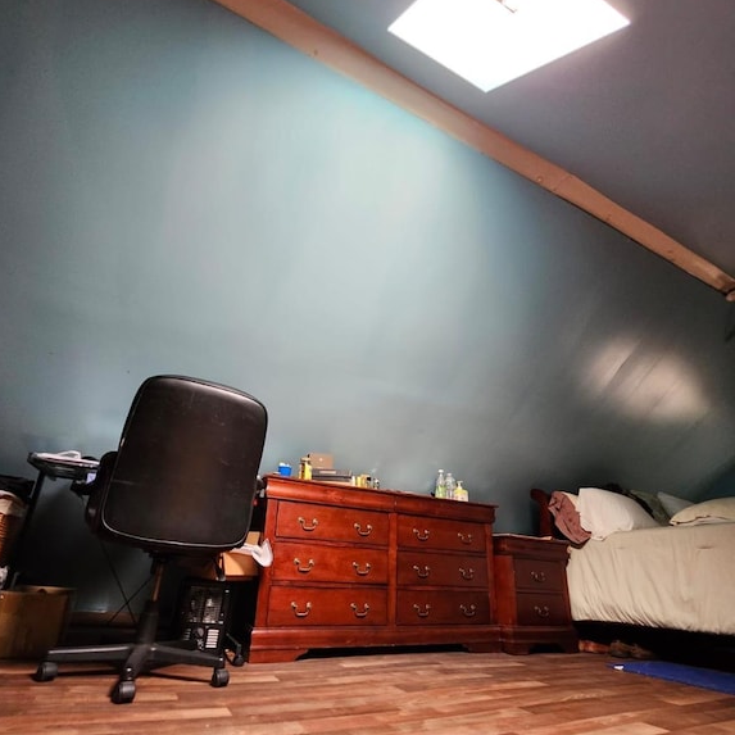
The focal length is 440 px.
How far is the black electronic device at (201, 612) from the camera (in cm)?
199.8
